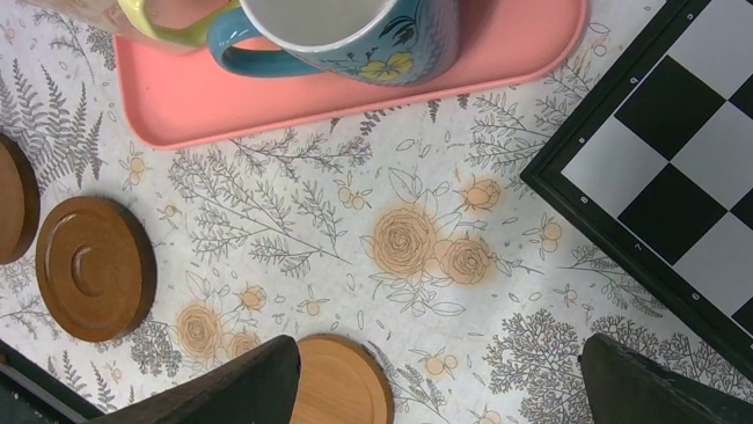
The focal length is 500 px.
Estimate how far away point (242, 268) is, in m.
0.342
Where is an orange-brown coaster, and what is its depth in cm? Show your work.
Pixel: (95, 257)
Edges: (96, 197), (96, 341)
Size in pixels = 341 - 197 = 144 px
Physical size ~ 10.8 cm
Distance from the camera = focal length * physical size / size in pixels = 500 * 10.8 / 144 = 37.5 cm
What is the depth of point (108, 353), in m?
0.389
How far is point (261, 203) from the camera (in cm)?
33.2
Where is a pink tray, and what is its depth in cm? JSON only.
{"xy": [194, 104], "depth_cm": 33.7}
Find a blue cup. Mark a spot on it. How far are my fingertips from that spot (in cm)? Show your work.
Where the fingertips would meet: pixel (440, 345), depth ~ 14.9 cm
Blue cup: pixel (378, 41), depth ~ 19.3 cm
Ahead = object depth - fingertip depth = 19.3 - 14.9 = 4.4 cm
Right of the fingertips ~ -2.4 cm
Down from the fingertips ~ -11.2 cm
Distance = sqrt(ahead**2 + right**2 + down**2) = sqrt(4.4**2 + (-2.4)**2 + (-11.2)**2) = 12.3 cm
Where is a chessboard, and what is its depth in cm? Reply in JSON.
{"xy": [732, 165], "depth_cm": 22.9}
